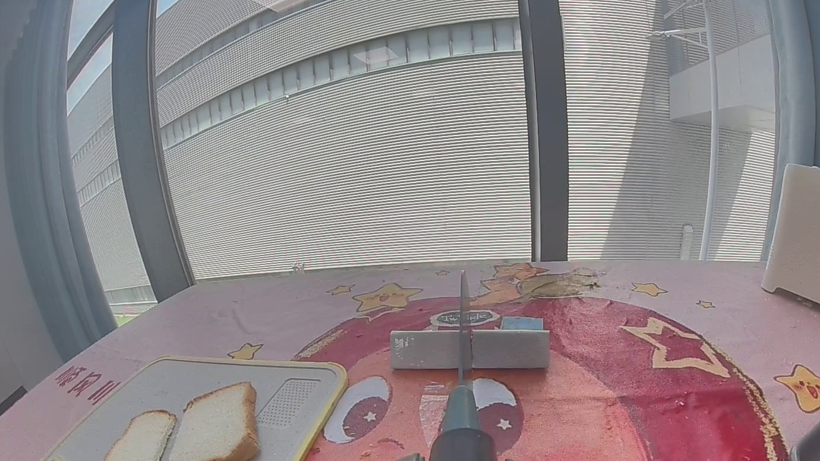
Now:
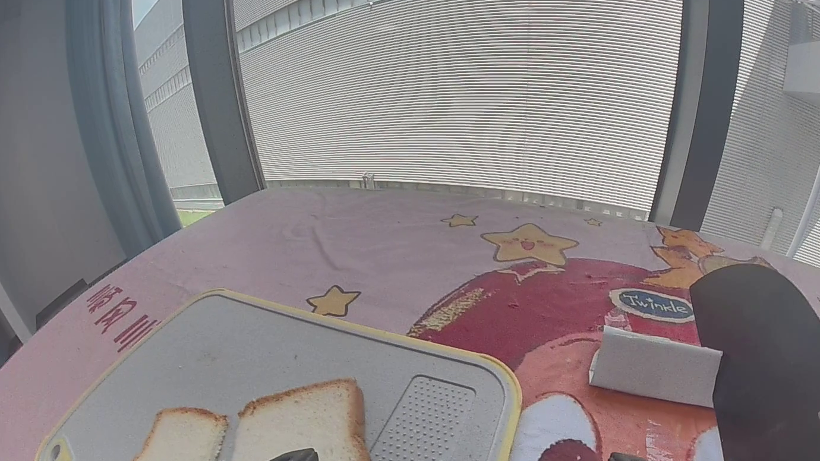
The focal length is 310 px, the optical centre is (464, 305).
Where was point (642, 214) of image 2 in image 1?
[525, 260]
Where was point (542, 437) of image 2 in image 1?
[356, 398]
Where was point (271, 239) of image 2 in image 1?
[202, 320]
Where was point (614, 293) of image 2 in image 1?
[434, 316]
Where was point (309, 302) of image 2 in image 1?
[229, 354]
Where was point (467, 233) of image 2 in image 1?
[343, 297]
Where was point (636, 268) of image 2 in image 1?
[460, 297]
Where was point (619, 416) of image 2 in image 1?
[409, 382]
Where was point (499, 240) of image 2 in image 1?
[364, 298]
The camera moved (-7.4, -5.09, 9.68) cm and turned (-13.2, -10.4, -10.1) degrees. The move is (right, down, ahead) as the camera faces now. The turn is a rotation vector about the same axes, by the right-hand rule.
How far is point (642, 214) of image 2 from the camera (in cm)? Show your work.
In image 1: (525, 260)
Lens distortion: too large to triangulate
Estimated depth ~ 66.9 cm
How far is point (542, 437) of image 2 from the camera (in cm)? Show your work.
In image 1: (356, 398)
Lens distortion: too large to triangulate
Estimated depth ~ 12.2 cm
